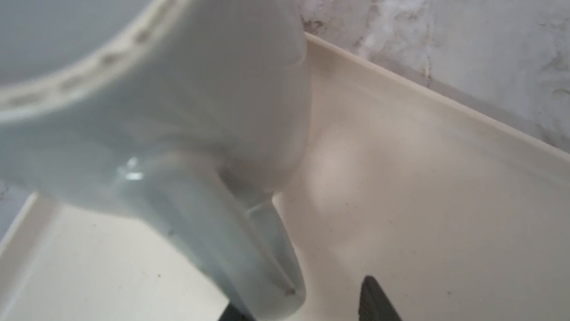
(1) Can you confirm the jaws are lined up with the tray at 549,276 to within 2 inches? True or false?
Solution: False.
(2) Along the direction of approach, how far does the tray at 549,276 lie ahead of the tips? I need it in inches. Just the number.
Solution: 0.9
